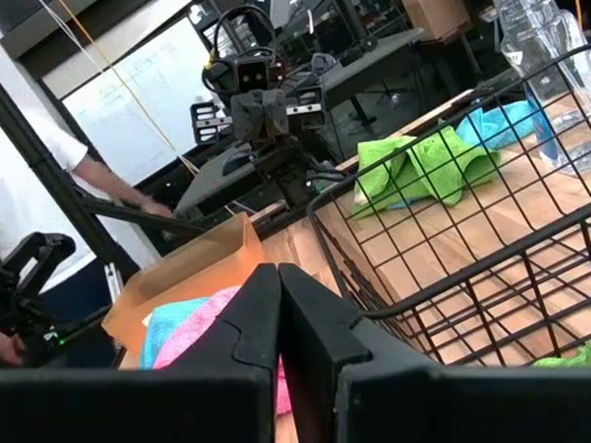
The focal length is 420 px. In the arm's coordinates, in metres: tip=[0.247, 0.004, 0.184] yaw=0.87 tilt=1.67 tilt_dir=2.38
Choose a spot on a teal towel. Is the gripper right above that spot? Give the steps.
Teal towel: pixel (171, 314)
Going straight down, the gripper lands: below the image
Error right in the image ≈ -0.187 m
Error up in the image ≈ 0.361 m
Image right, in the arm's axes = (cos(yaw), sin(yaw)) = (cos(0.87), sin(0.87)) = (0.645, 0.764)
Image up, in the arm's axes = (-sin(yaw), cos(yaw)) = (-0.764, 0.645)
Move = error right · image right + error up · image up = -0.187 · (0.645, 0.764) + 0.361 · (-0.764, 0.645) = (-0.396, 0.090) m
Goal = tip + move = (0.247, 0.004) + (-0.396, 0.090) = (-0.149, 0.094) m
Distance to move = √((-0.396)² + 0.090²) = 0.406 m
Lined up (within 0.02 m)? 0.406 ≥ 0.02, so no
